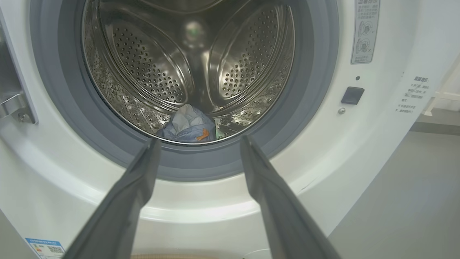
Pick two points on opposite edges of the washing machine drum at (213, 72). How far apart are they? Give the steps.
Real span ≈ 31.4 cm
Endpoints: (40, 72), (332, 72)
Apparent span = 332 − 40 = 292 px
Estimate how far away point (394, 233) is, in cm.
55.9
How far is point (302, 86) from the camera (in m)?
0.23
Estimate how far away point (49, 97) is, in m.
0.22
